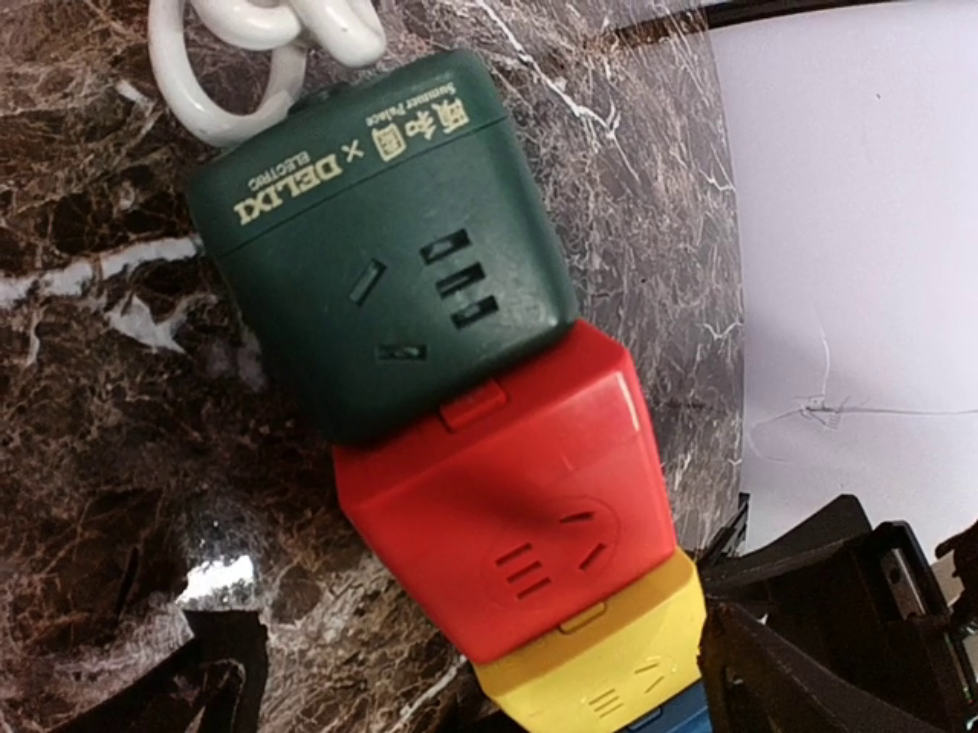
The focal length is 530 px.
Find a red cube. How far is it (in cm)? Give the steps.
Pixel: (514, 510)
Edges: (389, 567), (651, 432)
Size in pixels = sqrt((651 - 389)^2 + (567 - 432)^2) = 295 px
Real size: about 5.6 cm
Distance = focal length * real size / size in pixels = 530 * 5.6 / 295 = 10.1 cm
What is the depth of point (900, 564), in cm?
14.0
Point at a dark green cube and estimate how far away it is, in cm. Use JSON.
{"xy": [378, 235], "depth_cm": 8.0}
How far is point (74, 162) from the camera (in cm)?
8.4
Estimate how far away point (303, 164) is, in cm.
7.3
